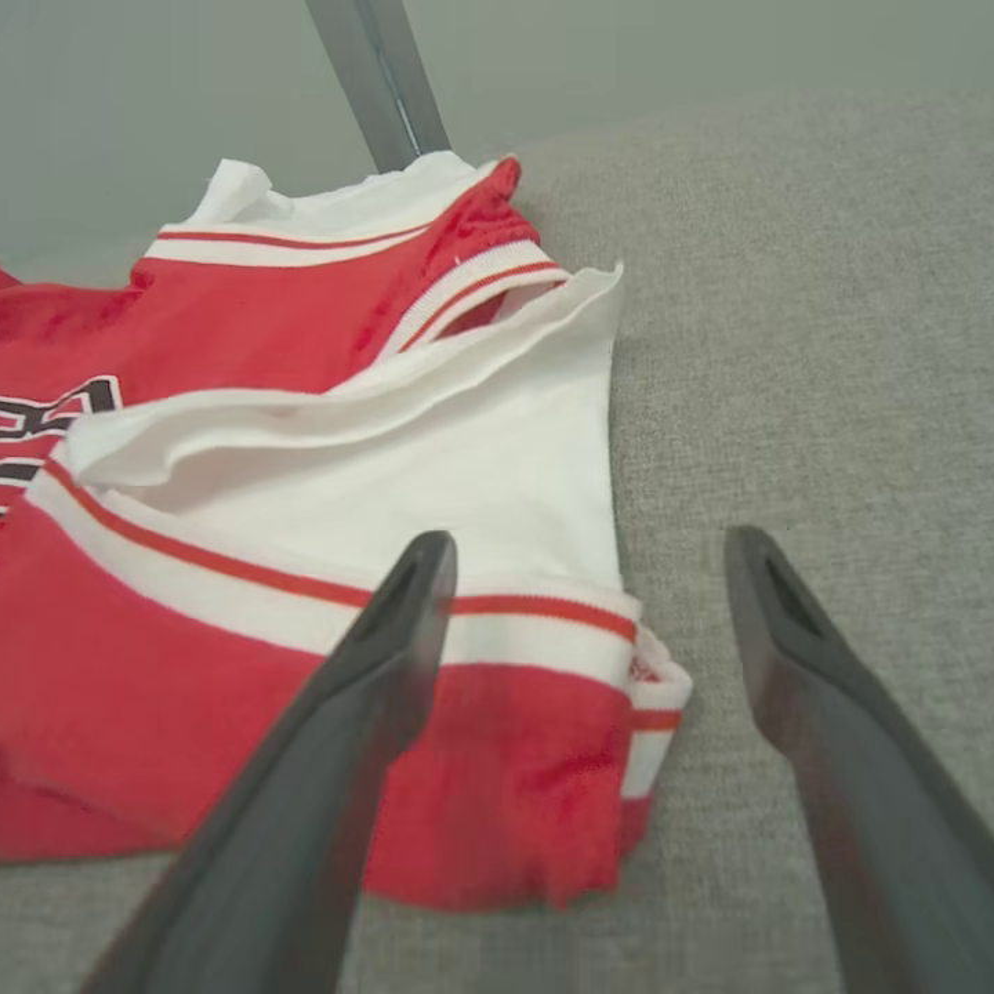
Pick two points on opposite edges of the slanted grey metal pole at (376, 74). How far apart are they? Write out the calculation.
Physical size ≈ 7.3 cm
Opposite edges: (343, 88), (419, 57)
Size in the image = √((419 − 343)² + (88 − 57)²) = 82 px
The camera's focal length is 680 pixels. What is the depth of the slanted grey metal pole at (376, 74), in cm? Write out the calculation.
Distance = focal length × physical size / size in the image = 680 × 7.3 / 82 = 60.5 cm
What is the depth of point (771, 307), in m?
0.190
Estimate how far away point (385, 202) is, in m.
0.300
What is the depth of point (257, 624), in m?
0.141
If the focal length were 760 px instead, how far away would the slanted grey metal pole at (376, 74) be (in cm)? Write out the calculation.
Distance = focal length × physical size / size in the image = 760 × 7.3 / 82 = 67.7 cm
